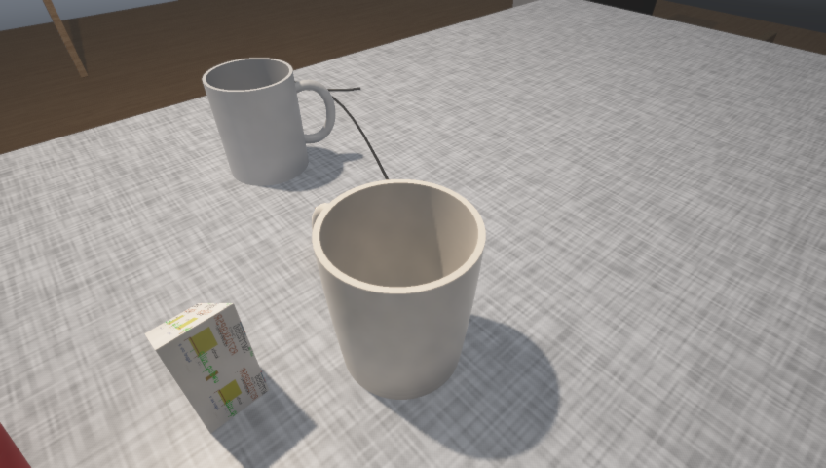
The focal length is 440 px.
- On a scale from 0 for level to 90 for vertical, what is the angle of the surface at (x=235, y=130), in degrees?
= 90
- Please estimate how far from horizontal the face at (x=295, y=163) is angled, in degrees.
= 90
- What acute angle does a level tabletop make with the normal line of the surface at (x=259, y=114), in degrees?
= 0
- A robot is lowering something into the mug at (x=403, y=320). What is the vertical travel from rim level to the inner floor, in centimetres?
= 10.2
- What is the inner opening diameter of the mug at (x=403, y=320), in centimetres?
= 8.6
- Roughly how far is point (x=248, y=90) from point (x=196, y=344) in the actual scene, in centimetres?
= 25.2
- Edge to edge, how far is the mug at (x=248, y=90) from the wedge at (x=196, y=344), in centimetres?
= 15.6
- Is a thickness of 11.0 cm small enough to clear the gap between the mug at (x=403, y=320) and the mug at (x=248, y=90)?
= yes
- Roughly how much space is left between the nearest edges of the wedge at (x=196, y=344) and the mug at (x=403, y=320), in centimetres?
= 4.6
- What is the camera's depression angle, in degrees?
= 41
